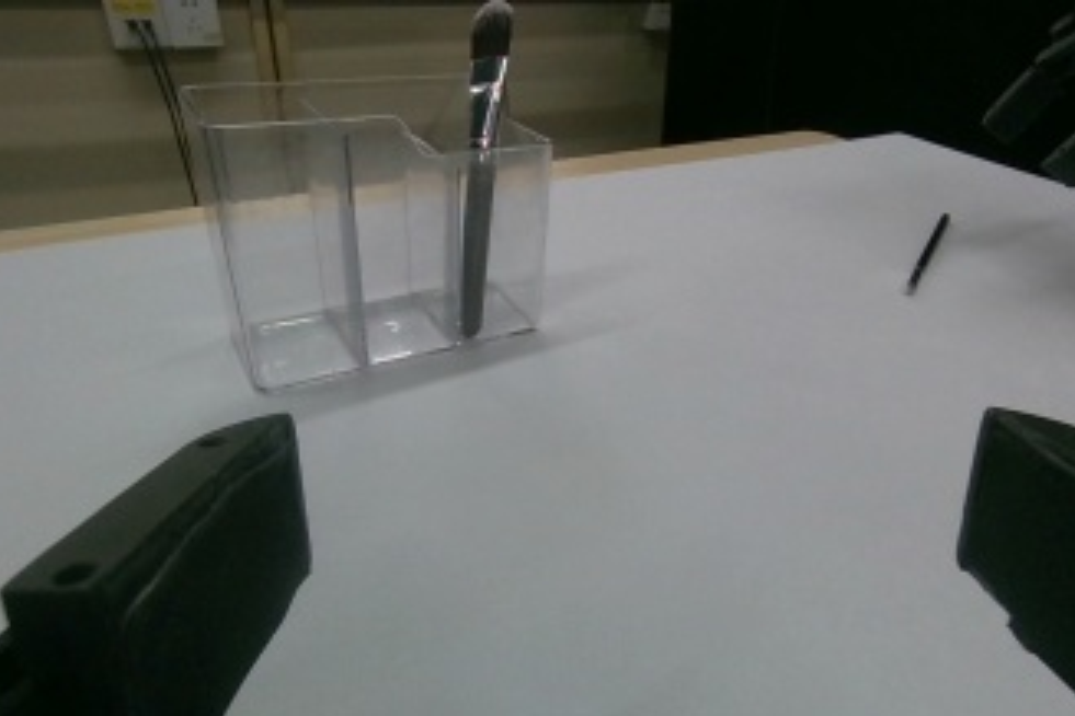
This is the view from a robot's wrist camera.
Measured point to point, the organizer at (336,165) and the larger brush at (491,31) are 10.8 centimetres apart.
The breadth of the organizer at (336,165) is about 12.6 centimetres.
